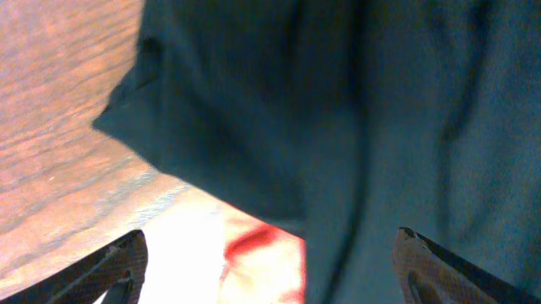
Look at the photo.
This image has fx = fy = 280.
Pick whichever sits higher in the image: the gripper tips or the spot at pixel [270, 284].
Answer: The gripper tips are higher in the image.
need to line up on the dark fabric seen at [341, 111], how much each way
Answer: The move is 1.7 in to the right and 0.9 in up.
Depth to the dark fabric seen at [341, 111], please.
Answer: Close to 6.6 in.
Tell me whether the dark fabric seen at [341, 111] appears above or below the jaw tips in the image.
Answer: The dark fabric seen at [341, 111] appears above the jaw tips in the image.
